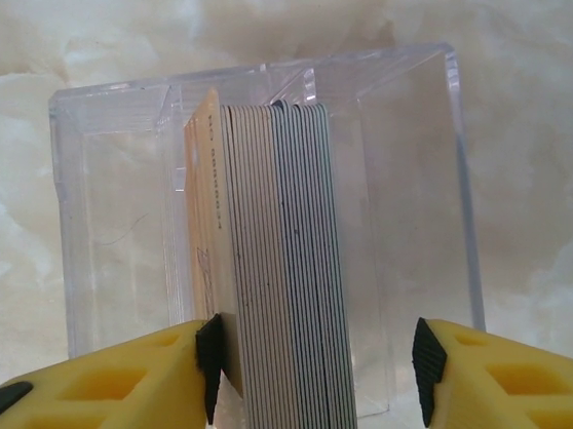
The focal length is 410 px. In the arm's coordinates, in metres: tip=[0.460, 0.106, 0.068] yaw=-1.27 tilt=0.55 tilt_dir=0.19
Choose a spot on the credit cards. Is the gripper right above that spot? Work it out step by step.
Credit cards: at (274, 244)
Going straight down, the gripper lands at: (318, 339)
Offset right in the image ~ -0.010 m
Offset up in the image ~ 0.023 m
Image right, in the arm's axes = (cos(yaw), sin(yaw)) = (cos(-1.27), sin(-1.27)) = (0.296, -0.955)
Image up, in the arm's axes = (-sin(yaw), cos(yaw)) = (0.955, 0.296)
Move = offset right * image right + offset up * image up = -0.010 * (0.296, -0.955) + 0.023 * (0.955, 0.296) = (0.019, 0.016) m
Goal = tip + move = (0.460, 0.106) + (0.019, 0.016) = (0.479, 0.122) m
Distance to move = sqrt(0.019**2 + 0.016**2) = 0.025 m
Lined up (within 0.02 m)? 0.025 >= 0.02, so no
